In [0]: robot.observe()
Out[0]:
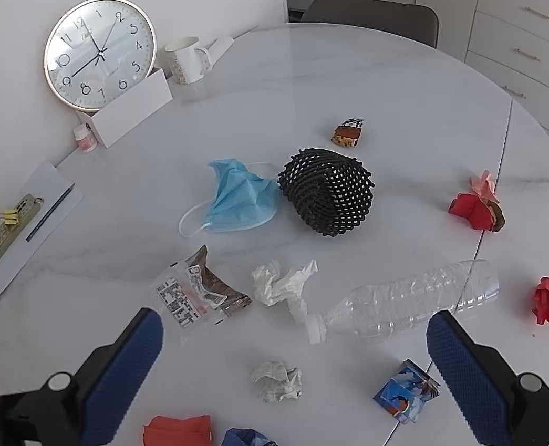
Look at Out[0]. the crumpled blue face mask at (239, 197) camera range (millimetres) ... 412
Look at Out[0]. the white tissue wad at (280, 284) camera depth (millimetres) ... 359
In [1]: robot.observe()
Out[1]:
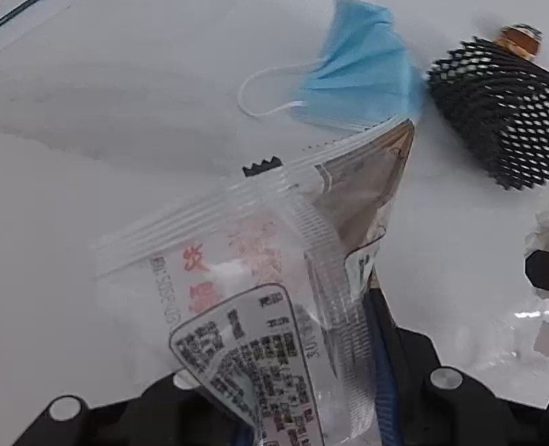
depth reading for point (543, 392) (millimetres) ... 225
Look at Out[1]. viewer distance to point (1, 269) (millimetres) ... 239
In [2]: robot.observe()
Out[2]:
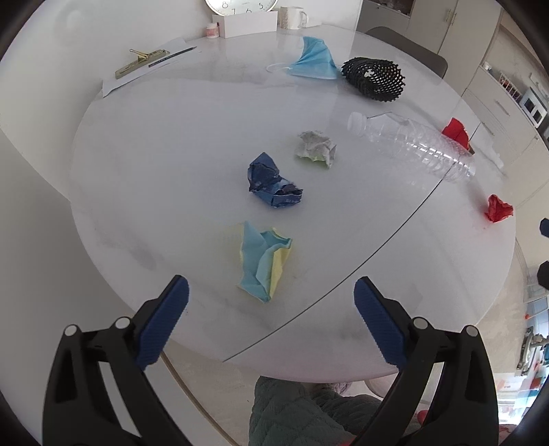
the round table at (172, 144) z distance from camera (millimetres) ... 246
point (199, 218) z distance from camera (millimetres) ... 205
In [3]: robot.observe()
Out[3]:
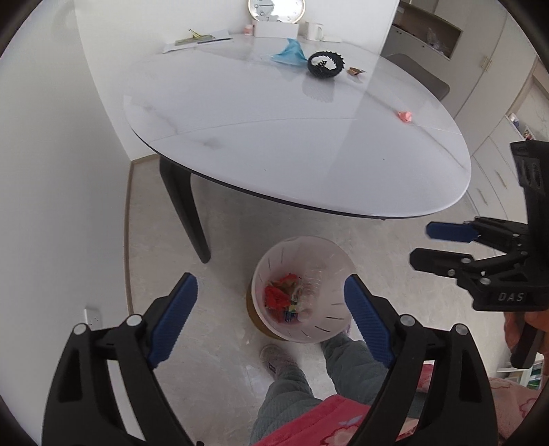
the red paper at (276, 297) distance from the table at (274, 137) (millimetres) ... 473
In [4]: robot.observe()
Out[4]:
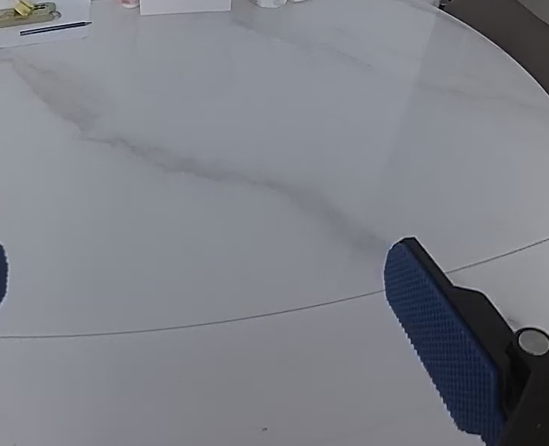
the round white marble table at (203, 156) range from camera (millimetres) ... 623
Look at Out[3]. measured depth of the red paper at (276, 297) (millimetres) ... 628
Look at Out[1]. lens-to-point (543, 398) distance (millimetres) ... 224
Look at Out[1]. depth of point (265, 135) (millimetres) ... 294
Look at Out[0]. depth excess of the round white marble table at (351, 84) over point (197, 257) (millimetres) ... 253
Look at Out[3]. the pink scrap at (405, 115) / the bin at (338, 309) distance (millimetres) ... 541
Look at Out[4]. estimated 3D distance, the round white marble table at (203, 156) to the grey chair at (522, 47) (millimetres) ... 776
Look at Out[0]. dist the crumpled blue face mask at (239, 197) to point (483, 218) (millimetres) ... 333
